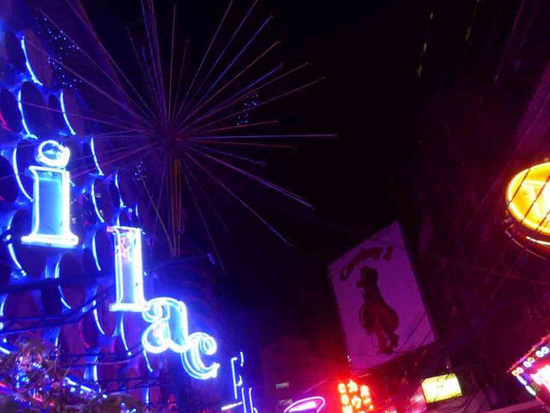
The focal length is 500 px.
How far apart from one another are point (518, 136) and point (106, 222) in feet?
35.8

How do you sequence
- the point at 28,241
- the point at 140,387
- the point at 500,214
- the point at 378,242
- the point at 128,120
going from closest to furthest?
1. the point at 28,241
2. the point at 140,387
3. the point at 500,214
4. the point at 128,120
5. the point at 378,242

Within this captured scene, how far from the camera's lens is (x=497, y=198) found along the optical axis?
15.3 meters

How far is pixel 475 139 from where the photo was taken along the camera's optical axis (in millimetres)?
16476

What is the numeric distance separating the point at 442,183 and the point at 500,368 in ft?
24.1

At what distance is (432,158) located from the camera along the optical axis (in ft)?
70.7

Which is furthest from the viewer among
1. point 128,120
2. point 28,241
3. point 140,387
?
point 128,120

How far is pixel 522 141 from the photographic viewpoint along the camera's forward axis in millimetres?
13130

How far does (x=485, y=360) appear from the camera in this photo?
730 inches

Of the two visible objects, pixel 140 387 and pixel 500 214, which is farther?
pixel 500 214

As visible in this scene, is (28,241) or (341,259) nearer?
(28,241)

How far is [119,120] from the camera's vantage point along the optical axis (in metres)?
14.2

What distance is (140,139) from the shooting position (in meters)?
15.1

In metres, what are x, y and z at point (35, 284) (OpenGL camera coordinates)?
(-3.37, -1.10, -6.72)

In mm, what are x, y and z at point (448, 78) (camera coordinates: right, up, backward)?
(6014, 4446, -18097)

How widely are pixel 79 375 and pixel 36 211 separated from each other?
3.77 meters

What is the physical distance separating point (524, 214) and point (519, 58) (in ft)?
21.3

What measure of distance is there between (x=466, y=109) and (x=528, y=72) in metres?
3.74

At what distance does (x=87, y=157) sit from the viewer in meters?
12.2

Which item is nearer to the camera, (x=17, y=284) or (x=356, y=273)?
(x=17, y=284)

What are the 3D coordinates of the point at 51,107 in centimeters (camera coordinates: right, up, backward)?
(-510, 225, -1111)

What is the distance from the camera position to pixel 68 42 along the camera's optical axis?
12074 millimetres

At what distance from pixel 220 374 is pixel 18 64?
469 inches
